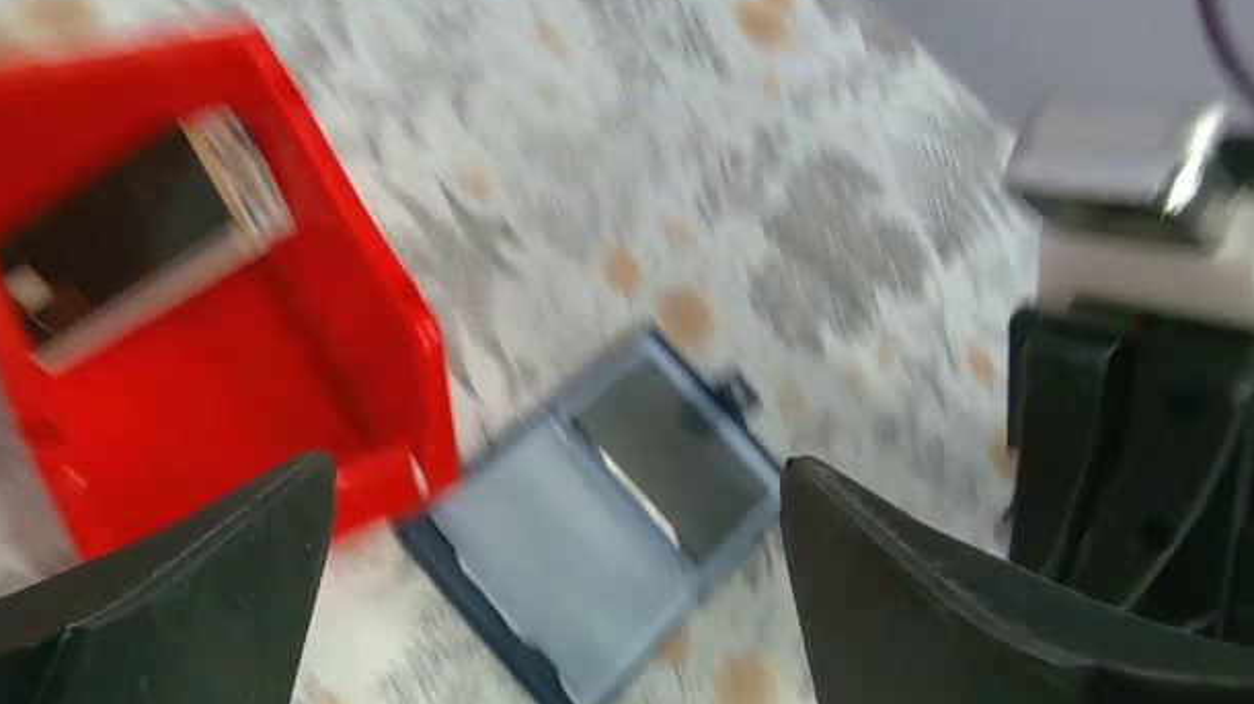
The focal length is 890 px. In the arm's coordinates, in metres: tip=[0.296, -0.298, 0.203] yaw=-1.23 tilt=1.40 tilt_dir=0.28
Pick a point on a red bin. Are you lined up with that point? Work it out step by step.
Red bin: at (292, 366)
Spot straight below the gripper: (353, 669)
Offset right in the picture: about -0.039 m
Offset up in the picture: about 0.111 m
Picture right, in the arm's axes = (cos(yaw), sin(yaw)) = (cos(-1.23), sin(-1.23)) = (0.334, -0.942)
Picture up, in the arm's axes = (-sin(yaw), cos(yaw)) = (0.942, 0.334)
Move = offset right * picture right + offset up * picture up = -0.039 * (0.334, -0.942) + 0.111 * (0.942, 0.334) = (0.092, 0.074) m
New position = tip + move = (0.296, -0.298) + (0.092, 0.074) = (0.388, -0.224) m
Distance to move = sqrt(0.092^2 + 0.074^2) = 0.118 m
Lined up (within 0.02 m)? 0.118 >= 0.02, so no
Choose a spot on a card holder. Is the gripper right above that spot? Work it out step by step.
Card holder: at (594, 526)
Spot straight below the gripper: (353, 669)
Offset right in the picture: about 0.087 m
Offset up in the picture: about 0.059 m
Picture right, in the arm's axes = (cos(yaw), sin(yaw)) = (cos(-1.23), sin(-1.23)) = (0.334, -0.942)
Picture up, in the arm's axes = (-sin(yaw), cos(yaw)) = (0.942, 0.334)
Move = offset right * picture right + offset up * picture up = 0.087 * (0.334, -0.942) + 0.059 * (0.942, 0.334) = (0.085, -0.062) m
New position = tip + move = (0.296, -0.298) + (0.085, -0.062) = (0.381, -0.360) m
Distance to move = sqrt(0.085^2 + (-0.062)^2) = 0.105 m
Lined up (within 0.02 m)? 0.105 >= 0.02, so no
